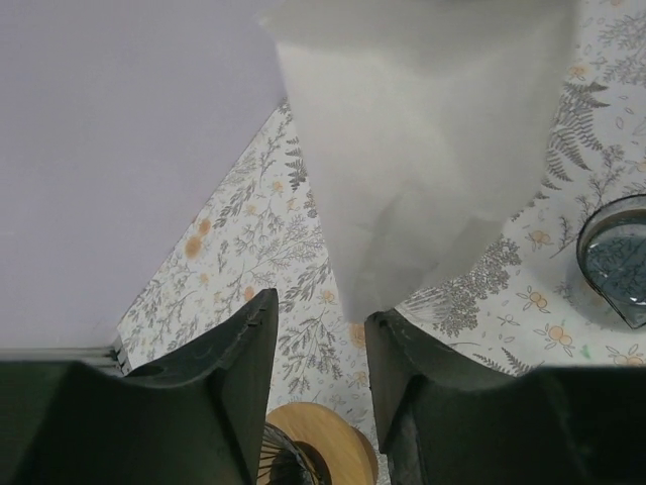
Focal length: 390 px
Q1. Which is the more distant of pixel (466, 405) and pixel (24, 313)?
A1. pixel (24, 313)

Q2. Which is the more distant of pixel (346, 410) and pixel (285, 206)?
A2. pixel (285, 206)

Q3. Which is the more distant of pixel (361, 426) and pixel (228, 295)?
A3. pixel (228, 295)

Q4. Give the depth of pixel (44, 195) relative to the camera.
A4. 20.3 inches

